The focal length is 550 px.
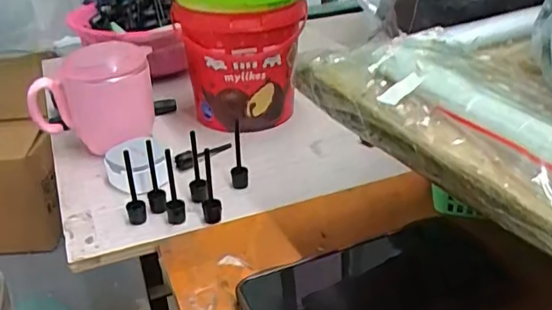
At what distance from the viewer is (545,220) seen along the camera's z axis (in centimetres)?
20.1

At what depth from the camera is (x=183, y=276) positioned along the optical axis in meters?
0.379

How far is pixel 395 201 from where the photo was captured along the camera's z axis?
1.438 feet

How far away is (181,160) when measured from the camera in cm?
49.8

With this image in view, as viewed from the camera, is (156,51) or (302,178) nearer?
(302,178)

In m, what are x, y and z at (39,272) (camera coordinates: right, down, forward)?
(-0.619, 0.308, 1.438)

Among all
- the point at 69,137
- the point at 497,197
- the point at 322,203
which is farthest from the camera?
the point at 69,137

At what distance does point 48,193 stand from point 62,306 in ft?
0.998

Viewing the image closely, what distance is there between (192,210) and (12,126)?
1.213 metres

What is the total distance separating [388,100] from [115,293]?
4.151ft

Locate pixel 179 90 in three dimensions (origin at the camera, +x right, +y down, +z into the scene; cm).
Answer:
(-12.8, -8.5, 72.8)

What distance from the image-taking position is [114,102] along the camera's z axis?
0.551 m

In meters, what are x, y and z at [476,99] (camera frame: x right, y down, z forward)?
(0.095, -0.026, 0.260)

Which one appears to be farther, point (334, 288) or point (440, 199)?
point (334, 288)

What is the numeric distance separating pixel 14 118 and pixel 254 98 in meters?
1.157

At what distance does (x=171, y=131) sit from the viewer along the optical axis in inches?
25.26

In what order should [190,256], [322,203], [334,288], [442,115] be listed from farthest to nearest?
[334,288] > [322,203] > [190,256] > [442,115]

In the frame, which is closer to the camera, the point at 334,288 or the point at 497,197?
the point at 497,197

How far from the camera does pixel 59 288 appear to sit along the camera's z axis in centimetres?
143.1

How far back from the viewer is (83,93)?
1.689ft

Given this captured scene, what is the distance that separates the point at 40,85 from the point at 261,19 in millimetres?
214

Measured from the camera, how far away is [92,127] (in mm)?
605

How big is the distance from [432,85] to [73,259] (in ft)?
0.936
